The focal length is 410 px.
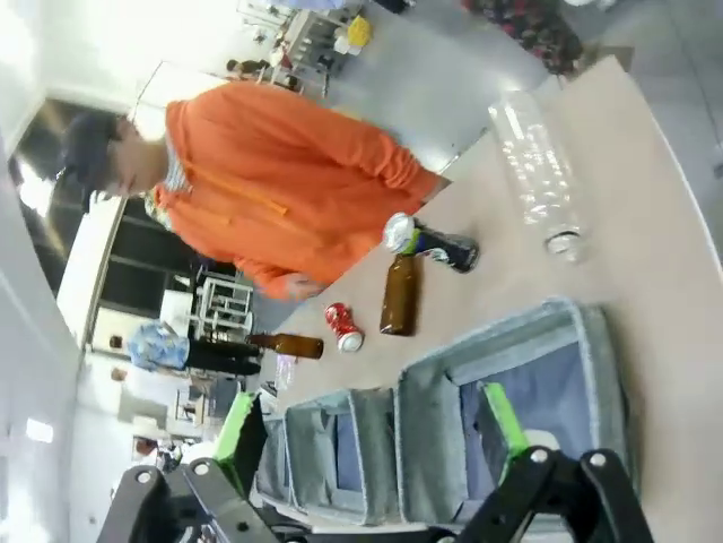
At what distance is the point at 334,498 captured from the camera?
744 mm

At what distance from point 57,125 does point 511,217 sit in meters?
6.646

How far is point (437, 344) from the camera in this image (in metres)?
0.610

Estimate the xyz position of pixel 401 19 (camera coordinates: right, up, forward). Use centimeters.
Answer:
(39.2, 258.8, 342.8)

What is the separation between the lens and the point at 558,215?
1.483 feet

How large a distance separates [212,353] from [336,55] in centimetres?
423.9

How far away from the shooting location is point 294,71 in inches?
198.08

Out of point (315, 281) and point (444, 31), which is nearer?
point (315, 281)

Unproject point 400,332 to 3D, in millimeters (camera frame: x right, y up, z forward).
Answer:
(64, -84, 666)

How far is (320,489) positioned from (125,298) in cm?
593.1

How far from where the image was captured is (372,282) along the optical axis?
33.16 inches

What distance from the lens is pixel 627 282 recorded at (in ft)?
1.160

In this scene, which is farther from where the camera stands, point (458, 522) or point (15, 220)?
point (15, 220)

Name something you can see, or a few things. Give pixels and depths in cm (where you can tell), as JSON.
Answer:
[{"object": "dark can", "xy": [435, 243], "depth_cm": 54.4}, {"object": "basket", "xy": [576, 320]}]

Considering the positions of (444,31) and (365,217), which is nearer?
(365,217)

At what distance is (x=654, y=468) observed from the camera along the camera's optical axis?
10.88 inches

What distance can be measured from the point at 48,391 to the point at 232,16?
5298 mm

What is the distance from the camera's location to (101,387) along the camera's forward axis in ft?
16.432
